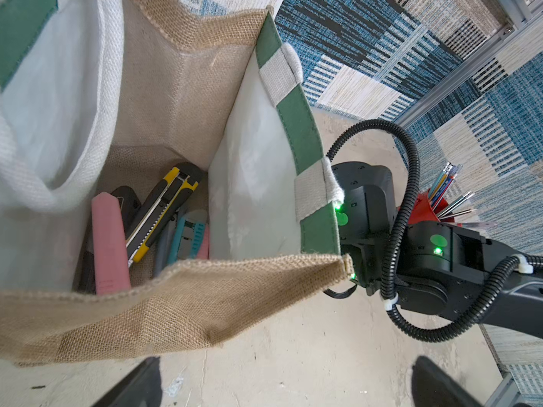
> What is the projected distance from the fingertips to the yellow-and-black cutter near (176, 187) along the approach direction?
10 in.
> Gripper needs to go left or right to reach the yellow-and-black cutter?
Left.
